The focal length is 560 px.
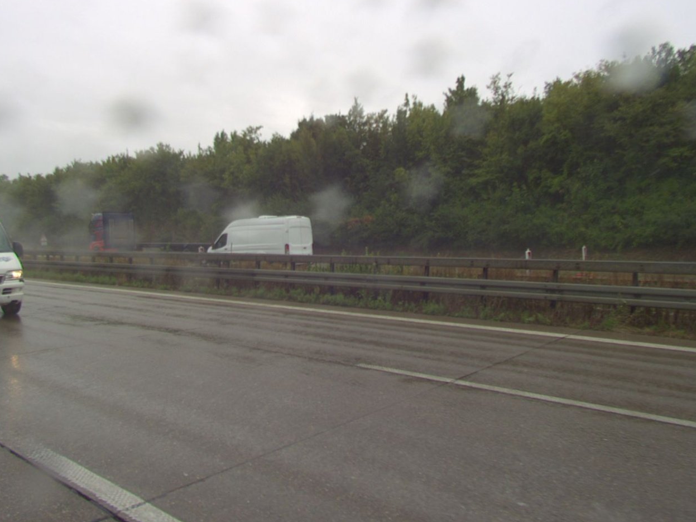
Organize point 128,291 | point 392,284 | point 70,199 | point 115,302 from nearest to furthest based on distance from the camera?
point 392,284 < point 115,302 < point 128,291 < point 70,199

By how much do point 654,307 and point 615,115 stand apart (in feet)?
94.4

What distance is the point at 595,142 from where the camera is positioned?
37044mm

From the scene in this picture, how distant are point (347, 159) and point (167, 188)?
24.9m

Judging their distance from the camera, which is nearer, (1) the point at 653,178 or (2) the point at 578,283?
(2) the point at 578,283

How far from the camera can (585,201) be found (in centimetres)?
3462

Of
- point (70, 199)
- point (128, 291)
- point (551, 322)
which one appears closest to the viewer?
point (551, 322)

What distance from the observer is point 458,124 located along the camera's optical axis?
144ft

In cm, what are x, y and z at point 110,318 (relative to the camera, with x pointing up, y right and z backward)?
(-115, -490, -1113)

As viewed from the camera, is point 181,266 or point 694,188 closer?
point 181,266

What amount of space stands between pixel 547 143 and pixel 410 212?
34.7 ft

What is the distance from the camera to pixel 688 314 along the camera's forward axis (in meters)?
9.89

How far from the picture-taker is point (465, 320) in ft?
36.0

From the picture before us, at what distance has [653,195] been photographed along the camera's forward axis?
33.7m

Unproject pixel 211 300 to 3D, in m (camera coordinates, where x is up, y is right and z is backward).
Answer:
(-1.06, -3.83, -15.31)

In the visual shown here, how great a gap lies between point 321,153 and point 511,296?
40223 millimetres

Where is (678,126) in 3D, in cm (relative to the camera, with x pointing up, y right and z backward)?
(762, 1901, -3378)

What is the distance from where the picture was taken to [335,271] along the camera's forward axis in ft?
46.0

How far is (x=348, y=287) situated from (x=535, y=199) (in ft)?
90.3

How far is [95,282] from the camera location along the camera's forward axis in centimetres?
1950

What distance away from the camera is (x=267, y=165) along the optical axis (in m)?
50.6

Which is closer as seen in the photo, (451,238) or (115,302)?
(115,302)

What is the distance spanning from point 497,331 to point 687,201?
28.0m
